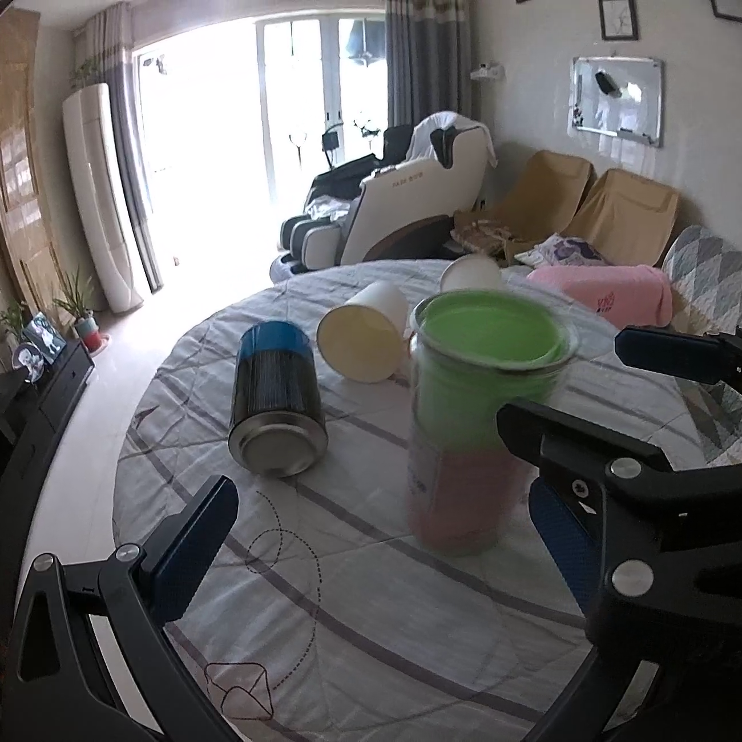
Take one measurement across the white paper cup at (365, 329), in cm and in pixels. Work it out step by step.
True size: about 6.9 cm
Opposite edges: (347, 302), (393, 372)
Size in the image = sqrt((393 - 347)^2 + (372 - 302)^2) = 84 px
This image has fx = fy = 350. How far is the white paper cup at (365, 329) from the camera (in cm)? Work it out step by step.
Distance from the camera = focal length * true size / size in the image = 350 * 6.9 / 84 = 28.8 cm
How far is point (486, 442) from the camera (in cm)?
12.7
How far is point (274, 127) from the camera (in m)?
2.096
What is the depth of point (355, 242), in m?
1.620
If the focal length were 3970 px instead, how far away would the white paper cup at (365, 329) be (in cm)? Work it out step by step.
Distance from the camera = focal length * true size / size in the image = 3970 * 6.9 / 84 = 326.1 cm
